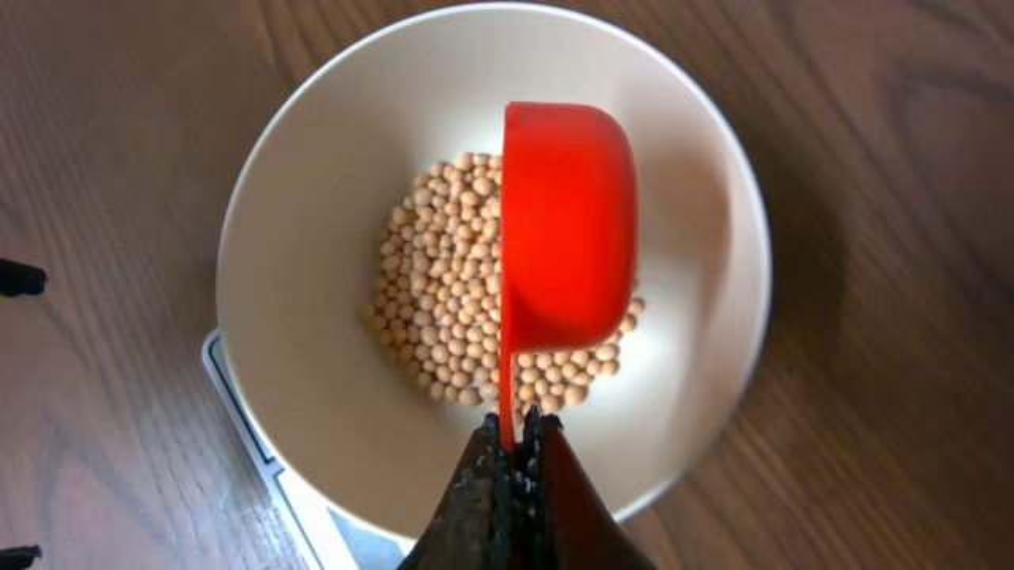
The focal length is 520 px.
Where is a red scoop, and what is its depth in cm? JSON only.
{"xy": [567, 208], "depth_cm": 10.3}
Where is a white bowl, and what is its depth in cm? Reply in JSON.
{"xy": [400, 105], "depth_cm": 19.4}
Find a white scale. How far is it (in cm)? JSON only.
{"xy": [336, 545], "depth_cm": 23.2}
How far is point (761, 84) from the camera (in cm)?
25.1
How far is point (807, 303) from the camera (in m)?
0.233
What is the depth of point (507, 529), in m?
0.064
